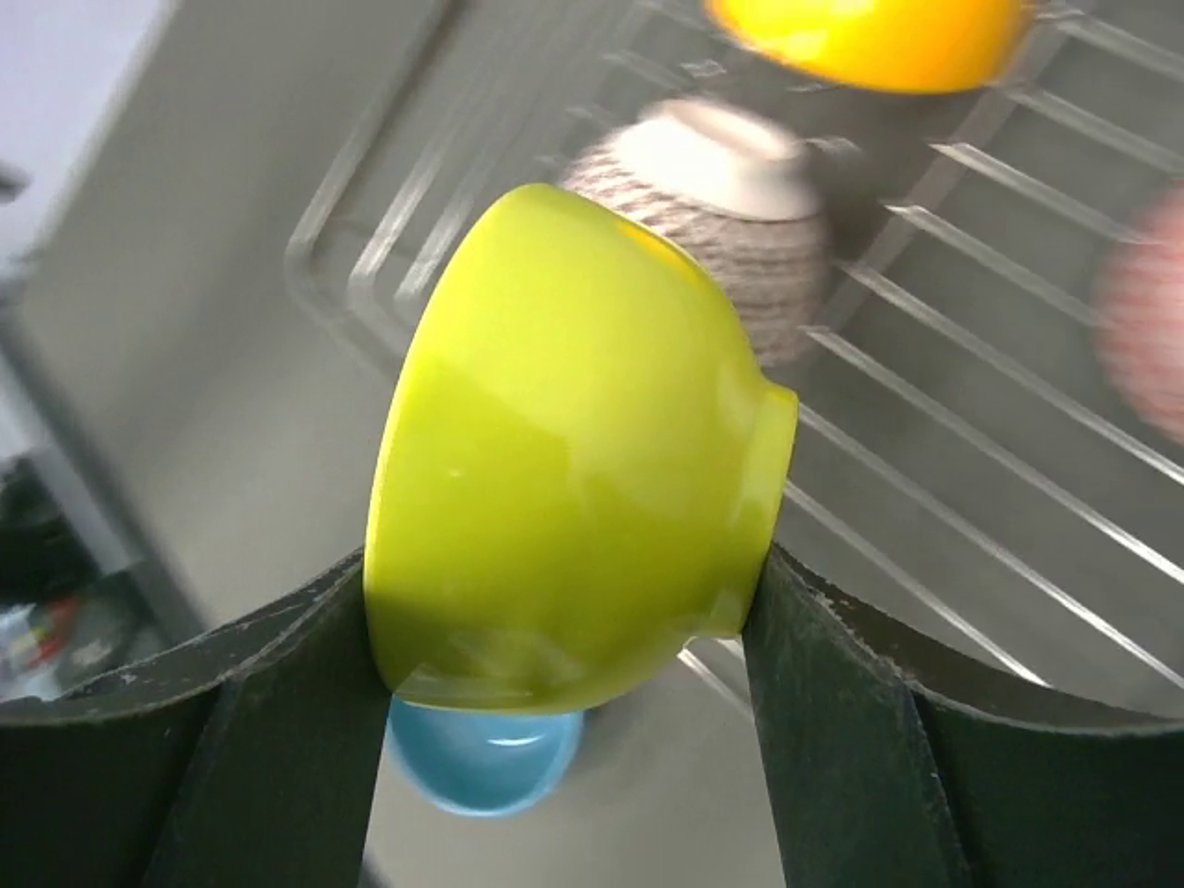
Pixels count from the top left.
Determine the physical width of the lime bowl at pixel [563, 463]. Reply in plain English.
The lime bowl at pixel [563, 463] has a width of 6.5 cm.
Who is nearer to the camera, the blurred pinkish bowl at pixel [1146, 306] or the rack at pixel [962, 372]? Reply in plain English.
Of the blurred pinkish bowl at pixel [1146, 306] and the rack at pixel [962, 372], the camera is closer to the blurred pinkish bowl.
